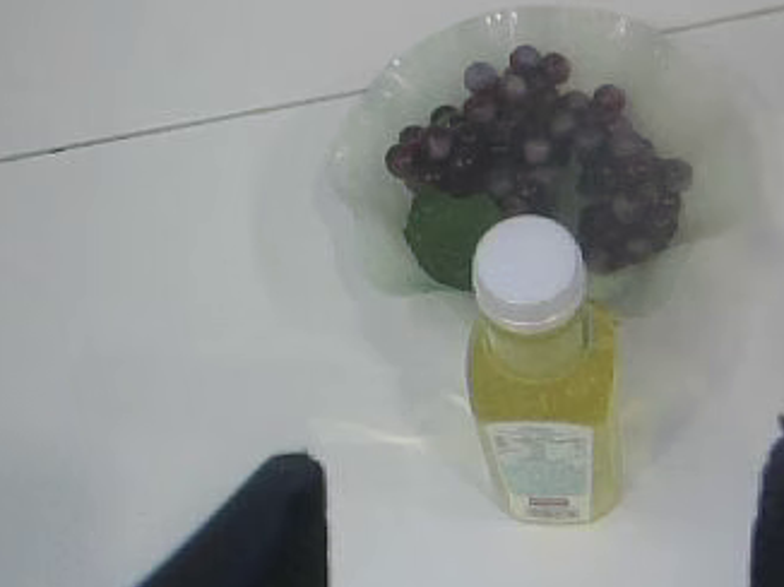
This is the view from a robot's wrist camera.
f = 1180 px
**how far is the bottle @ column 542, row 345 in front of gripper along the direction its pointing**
I'd say 0.287 meters.

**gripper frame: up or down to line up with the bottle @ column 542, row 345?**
It's down in the gripper's frame.

